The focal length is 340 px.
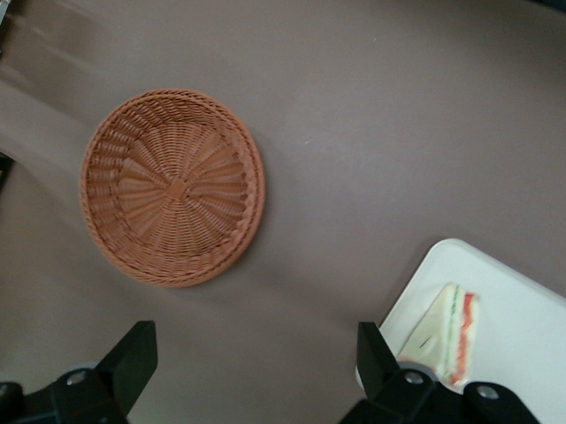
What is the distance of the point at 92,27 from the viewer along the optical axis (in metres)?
0.571

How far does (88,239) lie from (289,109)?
40.5cm

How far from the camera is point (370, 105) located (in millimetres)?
514

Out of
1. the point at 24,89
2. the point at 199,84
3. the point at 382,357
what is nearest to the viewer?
the point at 382,357

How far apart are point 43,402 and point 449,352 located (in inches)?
21.11

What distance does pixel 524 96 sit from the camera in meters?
0.485

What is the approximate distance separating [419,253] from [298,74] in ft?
1.078

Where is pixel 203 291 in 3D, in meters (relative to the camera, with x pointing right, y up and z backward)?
(-0.133, -0.123, -0.561)

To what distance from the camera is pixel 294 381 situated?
0.546 m

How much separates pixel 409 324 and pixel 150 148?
488 millimetres

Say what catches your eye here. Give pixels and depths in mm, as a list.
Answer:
- basket [172,185]: 547 mm
- sandwich [451,341]: 506 mm

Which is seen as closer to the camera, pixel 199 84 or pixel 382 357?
pixel 382 357

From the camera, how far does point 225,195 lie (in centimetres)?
53.6

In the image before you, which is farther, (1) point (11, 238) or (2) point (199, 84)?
(1) point (11, 238)

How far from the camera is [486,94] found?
492mm

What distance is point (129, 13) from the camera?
56.2cm

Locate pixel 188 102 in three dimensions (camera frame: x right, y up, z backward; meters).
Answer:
(-0.142, 0.168, -0.504)

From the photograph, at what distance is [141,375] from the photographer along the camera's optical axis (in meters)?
0.134
